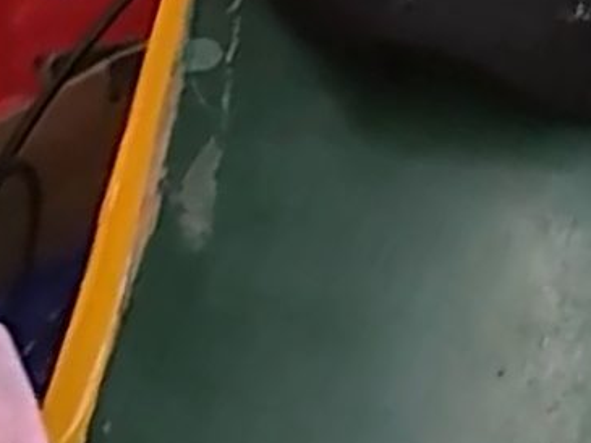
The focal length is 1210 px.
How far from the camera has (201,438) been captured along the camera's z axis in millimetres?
403

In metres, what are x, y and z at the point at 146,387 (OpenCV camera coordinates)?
(-0.047, 0.053, 0.418)

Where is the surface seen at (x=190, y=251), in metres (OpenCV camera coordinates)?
(-0.036, 0.010, 0.447)

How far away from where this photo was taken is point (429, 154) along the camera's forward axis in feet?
1.551

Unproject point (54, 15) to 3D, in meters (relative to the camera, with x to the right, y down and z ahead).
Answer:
(-0.229, -0.201, 1.220)

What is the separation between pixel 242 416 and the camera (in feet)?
1.330

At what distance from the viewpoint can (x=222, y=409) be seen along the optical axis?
40.8 cm

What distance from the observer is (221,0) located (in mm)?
518

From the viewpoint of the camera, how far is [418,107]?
483 mm

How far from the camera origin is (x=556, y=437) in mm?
390

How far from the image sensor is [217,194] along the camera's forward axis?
0.460m

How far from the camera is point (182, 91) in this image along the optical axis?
49.6 cm

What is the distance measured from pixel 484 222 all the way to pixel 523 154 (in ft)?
0.130

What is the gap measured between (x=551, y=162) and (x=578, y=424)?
0.376 feet

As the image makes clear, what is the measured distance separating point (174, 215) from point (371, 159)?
7.6 centimetres
